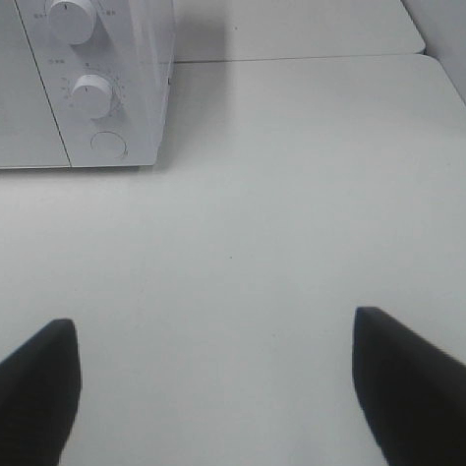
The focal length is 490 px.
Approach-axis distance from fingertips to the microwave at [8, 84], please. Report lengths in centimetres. Close to 37 cm.
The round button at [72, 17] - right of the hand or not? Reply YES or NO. NO
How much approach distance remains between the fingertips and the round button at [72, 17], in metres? The round button at [72, 17]: 0.32 m.
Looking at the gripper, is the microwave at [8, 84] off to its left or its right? Left, no doubt.
